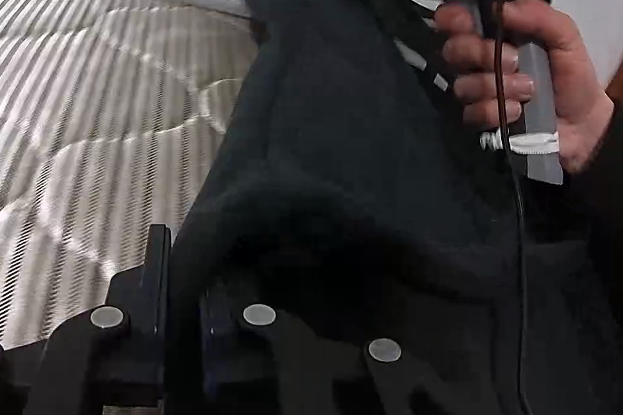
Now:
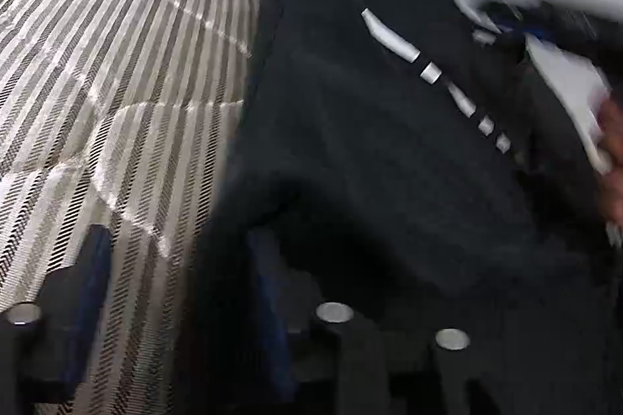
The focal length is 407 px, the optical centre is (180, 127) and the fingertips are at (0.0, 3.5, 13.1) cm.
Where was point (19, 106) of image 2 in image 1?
out of view
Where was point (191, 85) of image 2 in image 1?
[128, 118]
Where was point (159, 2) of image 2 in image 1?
[97, 43]
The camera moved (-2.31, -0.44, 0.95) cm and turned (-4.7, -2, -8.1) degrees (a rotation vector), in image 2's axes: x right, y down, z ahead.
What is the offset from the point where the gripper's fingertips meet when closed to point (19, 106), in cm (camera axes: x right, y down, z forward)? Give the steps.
In image 1: out of view, so can't triangulate
Depth by eye ≈ 16.1 cm
Right of the camera ≈ -6.7 cm
Down from the camera ≈ -0.9 cm
From the fingertips = (right, down, depth) - fingertips = (-6.7, -0.9, 16.1) - (0.0, 3.5, 13.1) = (-6.7, -4.4, 3.0) cm
Between the fingers? no
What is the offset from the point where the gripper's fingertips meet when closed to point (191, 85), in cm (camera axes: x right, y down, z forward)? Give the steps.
In image 1: (128, 118)
Lens distortion: small
Without the rotation = (128, 118) rotated by (4.7, 2, 8.1) degrees = (146, 78)
Disparity in x = 146 - 191 = -45 px
Pixels from centre = 146 - 180 = -34 px
Depth = (focal length × move right - pixels from centre × move ahead) / disparity = (407 × (-2.31) - (-34) × 0.95) / (-45) = (-940.17 - (-32.3)) / (-45) = -907.87 / (-45) = 20.2 cm
Right of the camera = (x - centre x) × depth / focal length = (191 - 180) × 20.2 / 407 = 0.5 cm
Down from the camera = (y - centre y) × depth / focal length = (85 - 127) × 20.2 / 407 = -2.1 cm
From the fingertips = (right, down, depth) - fingertips = (0.5, -2.1, 20.2) - (0.0, 3.5, 13.1) = (0.5, -5.6, 7.1) cm
Between the fingers? no
